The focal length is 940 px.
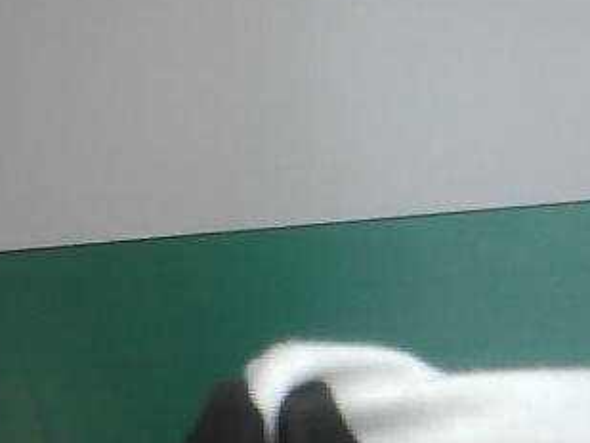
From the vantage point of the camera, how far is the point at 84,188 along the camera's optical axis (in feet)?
5.903

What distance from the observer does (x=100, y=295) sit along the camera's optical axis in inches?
24.62

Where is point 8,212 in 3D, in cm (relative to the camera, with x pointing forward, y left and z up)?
(178.7, 54.6, 1.7)

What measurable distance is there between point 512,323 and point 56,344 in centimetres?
28.7

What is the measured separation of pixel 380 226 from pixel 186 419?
0.184 m

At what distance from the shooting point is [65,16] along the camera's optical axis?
7.025ft

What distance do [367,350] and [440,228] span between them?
10.5 cm

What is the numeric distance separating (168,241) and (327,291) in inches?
4.68

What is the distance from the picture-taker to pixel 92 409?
0.573m

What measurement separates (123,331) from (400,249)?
189 mm

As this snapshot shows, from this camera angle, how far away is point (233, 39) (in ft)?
6.579

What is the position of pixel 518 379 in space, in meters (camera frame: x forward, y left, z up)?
(0.557, -0.130, -0.092)

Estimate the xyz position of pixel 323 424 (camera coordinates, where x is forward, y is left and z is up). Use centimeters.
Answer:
(10.3, -0.3, -2.2)

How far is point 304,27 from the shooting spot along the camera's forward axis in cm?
199.3

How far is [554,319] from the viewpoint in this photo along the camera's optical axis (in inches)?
22.88

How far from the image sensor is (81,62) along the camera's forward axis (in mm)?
2035

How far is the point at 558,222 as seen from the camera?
0.627 metres

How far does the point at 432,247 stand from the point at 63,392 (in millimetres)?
253
